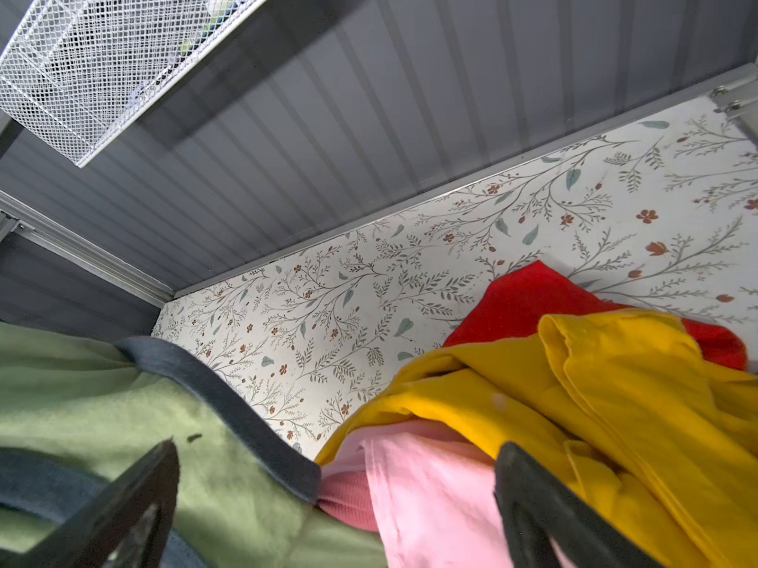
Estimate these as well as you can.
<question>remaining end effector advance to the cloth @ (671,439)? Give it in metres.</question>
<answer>0.053 metres.</answer>
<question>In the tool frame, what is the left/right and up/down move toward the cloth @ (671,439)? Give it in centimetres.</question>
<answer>18.1 centimetres right / 6.2 centimetres down.</answer>
